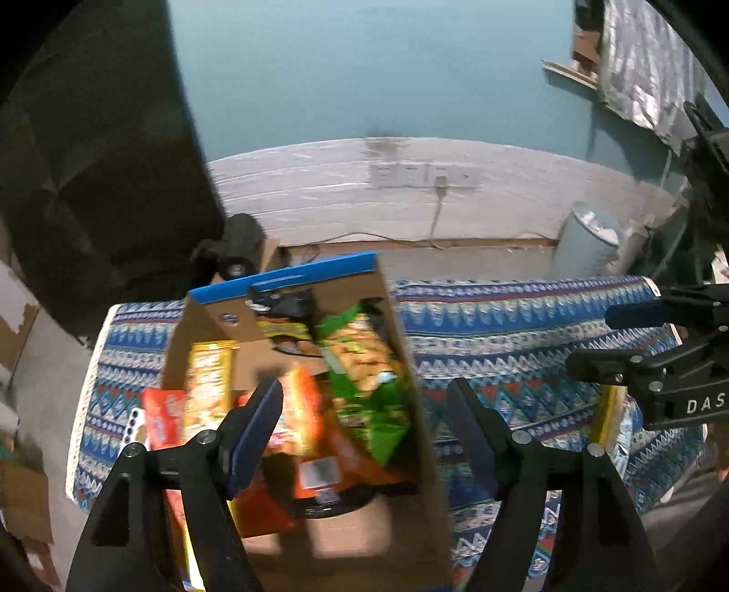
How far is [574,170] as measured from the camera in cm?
68.1

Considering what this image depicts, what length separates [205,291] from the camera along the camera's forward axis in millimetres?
281

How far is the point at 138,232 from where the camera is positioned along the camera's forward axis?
1.467 ft

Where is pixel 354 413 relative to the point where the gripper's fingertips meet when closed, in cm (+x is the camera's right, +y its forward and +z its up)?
(-0.6, 8.1, -5.0)

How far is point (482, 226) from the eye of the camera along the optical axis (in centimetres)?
91.3

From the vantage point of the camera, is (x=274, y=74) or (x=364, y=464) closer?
(x=364, y=464)

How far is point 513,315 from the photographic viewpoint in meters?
0.352

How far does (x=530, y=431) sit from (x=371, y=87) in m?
0.782

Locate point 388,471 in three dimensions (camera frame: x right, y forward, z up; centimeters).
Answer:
(1.9, 18.4, -12.4)

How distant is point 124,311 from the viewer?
0.377m

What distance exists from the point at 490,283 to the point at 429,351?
5.77 inches

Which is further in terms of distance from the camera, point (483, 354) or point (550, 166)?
point (550, 166)

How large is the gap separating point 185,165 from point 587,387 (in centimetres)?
97.9

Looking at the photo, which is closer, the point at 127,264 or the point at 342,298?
the point at 342,298

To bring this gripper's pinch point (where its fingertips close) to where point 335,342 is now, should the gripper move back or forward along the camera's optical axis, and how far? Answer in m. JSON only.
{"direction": "forward", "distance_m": 0.058}

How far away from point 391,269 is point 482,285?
0.564 metres

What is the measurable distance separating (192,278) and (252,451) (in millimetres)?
758

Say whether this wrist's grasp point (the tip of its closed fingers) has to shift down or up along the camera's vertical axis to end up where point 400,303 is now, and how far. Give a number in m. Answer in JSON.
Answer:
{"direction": "up", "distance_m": 0.039}

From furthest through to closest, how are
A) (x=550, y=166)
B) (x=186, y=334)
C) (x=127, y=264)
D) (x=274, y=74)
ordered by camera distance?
(x=550, y=166)
(x=274, y=74)
(x=127, y=264)
(x=186, y=334)

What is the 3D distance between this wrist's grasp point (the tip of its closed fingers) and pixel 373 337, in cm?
9.0

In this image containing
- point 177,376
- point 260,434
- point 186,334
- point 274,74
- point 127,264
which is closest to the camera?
point 260,434

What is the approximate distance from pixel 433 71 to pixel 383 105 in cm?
16.9

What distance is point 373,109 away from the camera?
0.601 metres

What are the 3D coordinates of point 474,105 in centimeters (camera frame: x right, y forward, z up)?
(30.4, 57.2, 55.1)

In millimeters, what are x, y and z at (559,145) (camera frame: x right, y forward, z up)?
(636, 621, 523)

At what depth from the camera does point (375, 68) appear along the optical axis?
50.6 cm

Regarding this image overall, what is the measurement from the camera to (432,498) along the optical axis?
16.7cm
